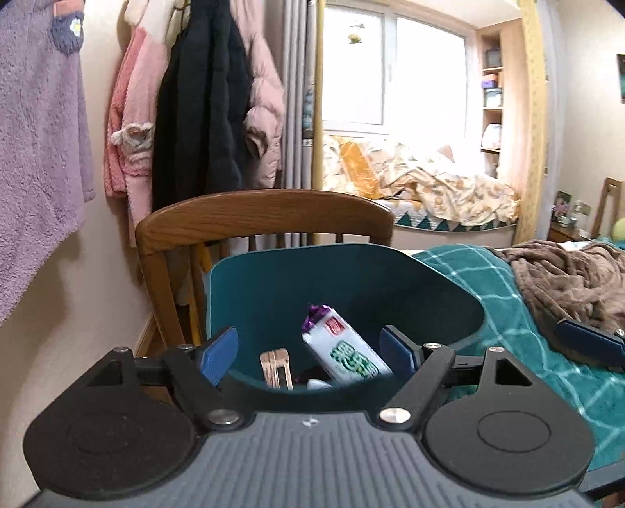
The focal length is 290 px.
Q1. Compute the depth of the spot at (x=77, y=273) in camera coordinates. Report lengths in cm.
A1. 66.3

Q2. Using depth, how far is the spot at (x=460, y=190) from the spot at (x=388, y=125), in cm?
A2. 84.4

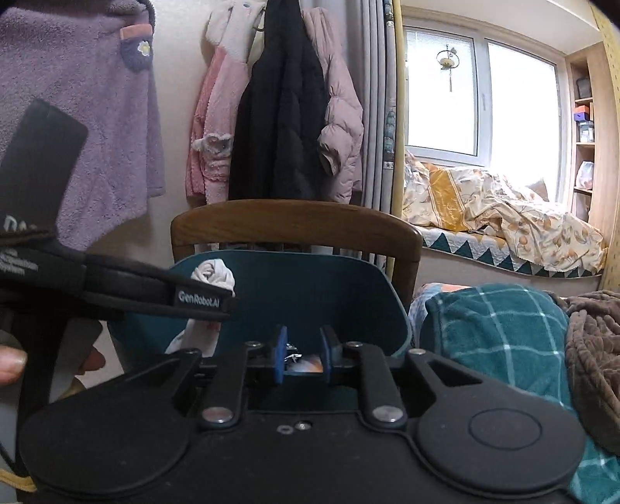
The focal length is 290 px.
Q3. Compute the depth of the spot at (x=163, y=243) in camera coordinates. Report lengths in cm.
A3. 96.8

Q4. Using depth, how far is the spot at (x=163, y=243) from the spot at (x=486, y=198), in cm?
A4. 159.9

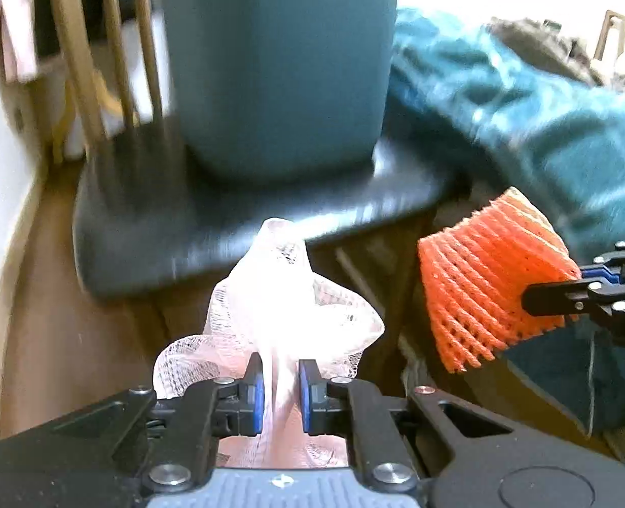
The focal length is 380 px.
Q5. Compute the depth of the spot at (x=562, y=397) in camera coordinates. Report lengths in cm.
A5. 37.6

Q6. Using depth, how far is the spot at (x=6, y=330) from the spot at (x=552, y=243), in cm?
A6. 104.2

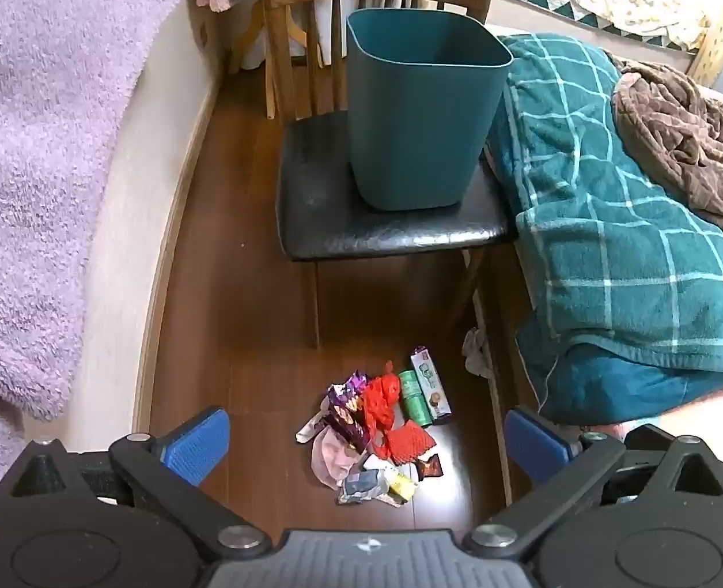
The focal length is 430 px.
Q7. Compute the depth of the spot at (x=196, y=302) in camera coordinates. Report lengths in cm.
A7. 121.3

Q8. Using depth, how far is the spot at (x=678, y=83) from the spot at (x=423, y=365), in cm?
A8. 102.9

